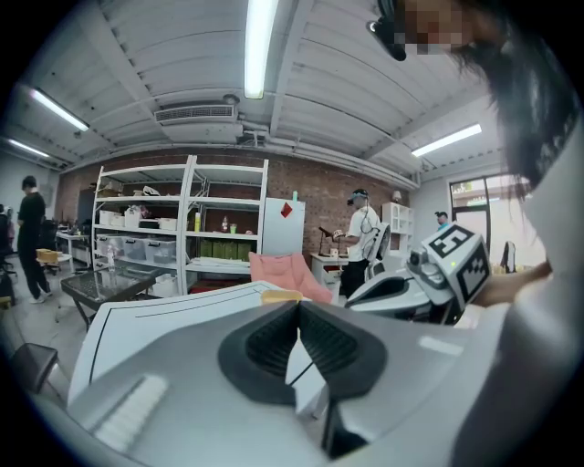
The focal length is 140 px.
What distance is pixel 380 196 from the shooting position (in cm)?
309.4

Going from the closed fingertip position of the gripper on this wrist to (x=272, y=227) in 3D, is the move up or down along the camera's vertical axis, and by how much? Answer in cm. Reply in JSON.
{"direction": "up", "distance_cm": 12.3}

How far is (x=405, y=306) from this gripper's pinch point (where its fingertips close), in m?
0.131

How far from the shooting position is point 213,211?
217.1cm

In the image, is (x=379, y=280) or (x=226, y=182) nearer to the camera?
(x=379, y=280)

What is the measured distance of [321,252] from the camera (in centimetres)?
274.9

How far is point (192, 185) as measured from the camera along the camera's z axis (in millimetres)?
2062

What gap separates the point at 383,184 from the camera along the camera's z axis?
3.127m

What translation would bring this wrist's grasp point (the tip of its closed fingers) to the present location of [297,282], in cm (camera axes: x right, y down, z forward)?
(2.9, 49.8, 137.2)

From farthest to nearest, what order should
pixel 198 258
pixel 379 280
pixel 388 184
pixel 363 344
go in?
1. pixel 388 184
2. pixel 198 258
3. pixel 379 280
4. pixel 363 344

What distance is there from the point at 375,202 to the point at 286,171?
2233 mm

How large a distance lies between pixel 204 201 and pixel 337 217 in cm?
240.1

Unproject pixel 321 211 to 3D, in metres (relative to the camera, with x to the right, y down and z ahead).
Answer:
(0.547, -0.442, 2.735)

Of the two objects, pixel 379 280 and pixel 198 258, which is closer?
pixel 379 280

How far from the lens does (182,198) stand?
1.439 meters

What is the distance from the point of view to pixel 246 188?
2311 millimetres

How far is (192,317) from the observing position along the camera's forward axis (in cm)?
36.7

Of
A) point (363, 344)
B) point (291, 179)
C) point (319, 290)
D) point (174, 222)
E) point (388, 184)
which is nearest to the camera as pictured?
point (363, 344)

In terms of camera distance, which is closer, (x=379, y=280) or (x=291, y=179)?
(x=379, y=280)

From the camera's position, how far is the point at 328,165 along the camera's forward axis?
2.736 meters

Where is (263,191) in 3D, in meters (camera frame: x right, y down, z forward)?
(-0.399, -0.522, 1.688)

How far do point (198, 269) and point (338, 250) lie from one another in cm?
243.1

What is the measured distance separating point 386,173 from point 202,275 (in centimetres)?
431.5

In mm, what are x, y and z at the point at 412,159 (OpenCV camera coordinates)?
(2760, -1728, 2396)

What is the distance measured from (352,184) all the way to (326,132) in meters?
1.266

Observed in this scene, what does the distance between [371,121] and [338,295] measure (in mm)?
3080

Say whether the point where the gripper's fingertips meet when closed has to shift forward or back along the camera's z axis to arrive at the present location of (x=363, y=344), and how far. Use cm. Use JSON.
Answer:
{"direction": "back", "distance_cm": 5.4}
